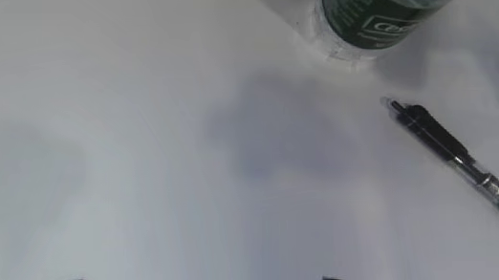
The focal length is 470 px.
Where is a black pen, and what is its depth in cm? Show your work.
Pixel: (415, 118)
Edges: (440, 156), (455, 138)
Span in the image = sqrt((455 - 440)**2 + (156 - 138)**2) = 23 px
Actual span ~ 1.5 cm
Distance = focal length * actual span / span in the image = 470 * 1.5 / 23 = 30.7 cm
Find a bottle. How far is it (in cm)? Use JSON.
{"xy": [363, 14], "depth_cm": 25.8}
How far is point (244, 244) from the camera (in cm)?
29.5
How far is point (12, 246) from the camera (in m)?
0.29
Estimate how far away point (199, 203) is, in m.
0.30
